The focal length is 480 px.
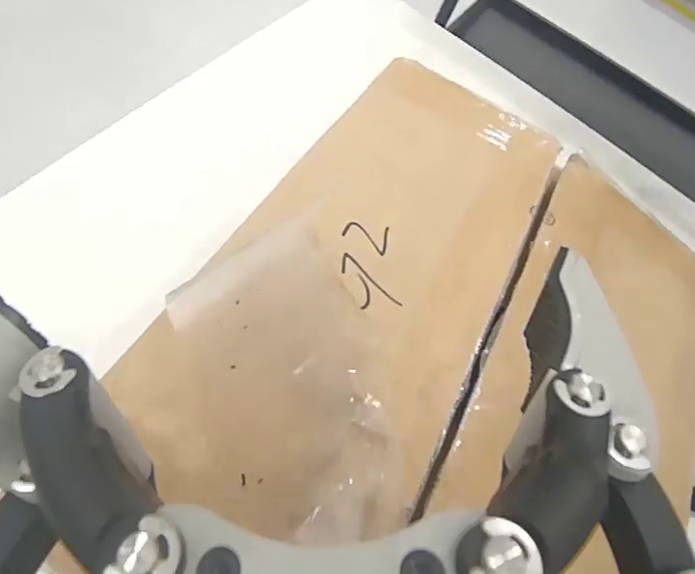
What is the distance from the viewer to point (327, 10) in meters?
0.562

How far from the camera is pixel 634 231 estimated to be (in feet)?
0.944

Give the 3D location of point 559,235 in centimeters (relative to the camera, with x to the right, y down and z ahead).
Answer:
(11.5, -2.8, 26.3)

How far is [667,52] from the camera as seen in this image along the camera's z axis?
2039 millimetres

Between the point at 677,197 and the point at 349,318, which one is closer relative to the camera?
the point at 349,318

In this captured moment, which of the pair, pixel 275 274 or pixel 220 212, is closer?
pixel 275 274

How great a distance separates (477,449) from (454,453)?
0.011 meters

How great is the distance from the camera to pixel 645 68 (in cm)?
192.3

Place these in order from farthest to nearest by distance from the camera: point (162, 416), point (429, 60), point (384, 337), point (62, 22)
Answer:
point (62, 22) > point (429, 60) > point (384, 337) > point (162, 416)

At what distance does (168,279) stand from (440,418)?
0.245m

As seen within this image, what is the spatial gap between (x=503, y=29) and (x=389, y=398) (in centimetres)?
111.0

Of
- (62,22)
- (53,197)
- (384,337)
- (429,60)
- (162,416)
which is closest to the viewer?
(162,416)

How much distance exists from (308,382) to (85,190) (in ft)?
0.952

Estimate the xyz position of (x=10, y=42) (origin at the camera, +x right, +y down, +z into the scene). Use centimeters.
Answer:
(-91.4, -65.6, 116.2)

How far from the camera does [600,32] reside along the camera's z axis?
1.969m

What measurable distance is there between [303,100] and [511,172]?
0.281 metres

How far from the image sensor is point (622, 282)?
0.868 feet

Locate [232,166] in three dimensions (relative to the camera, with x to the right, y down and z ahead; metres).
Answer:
(-0.103, -0.108, 0.420)

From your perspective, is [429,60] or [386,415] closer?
[386,415]

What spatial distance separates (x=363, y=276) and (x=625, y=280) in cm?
15.3

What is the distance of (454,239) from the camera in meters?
0.240

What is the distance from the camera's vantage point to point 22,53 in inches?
45.52

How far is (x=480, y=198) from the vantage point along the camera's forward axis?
10.13 inches
